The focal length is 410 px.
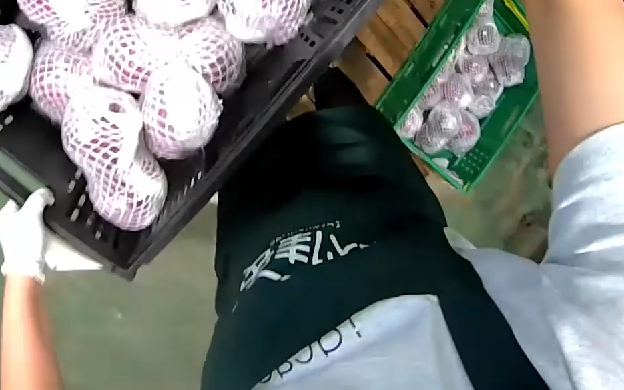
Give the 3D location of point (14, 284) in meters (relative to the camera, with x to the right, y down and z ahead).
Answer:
(-0.319, 0.117, 0.363)

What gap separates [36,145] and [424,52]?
112.3cm

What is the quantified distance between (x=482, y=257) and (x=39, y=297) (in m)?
0.442

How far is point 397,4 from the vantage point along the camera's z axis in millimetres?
1232

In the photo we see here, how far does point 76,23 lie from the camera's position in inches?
16.04

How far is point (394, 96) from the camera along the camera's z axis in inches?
49.63

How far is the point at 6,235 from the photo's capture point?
1.256 feet

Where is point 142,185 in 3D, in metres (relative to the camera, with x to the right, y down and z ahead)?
(-0.211, -0.009, 0.485)

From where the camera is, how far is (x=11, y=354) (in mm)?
335

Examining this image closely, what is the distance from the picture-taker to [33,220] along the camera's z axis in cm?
39.4

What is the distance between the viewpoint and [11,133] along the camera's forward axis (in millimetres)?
458

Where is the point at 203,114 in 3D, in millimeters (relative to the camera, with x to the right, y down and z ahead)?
(-124, -93, 452)

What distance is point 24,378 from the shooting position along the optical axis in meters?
0.326

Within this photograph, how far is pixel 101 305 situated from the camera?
162.1cm
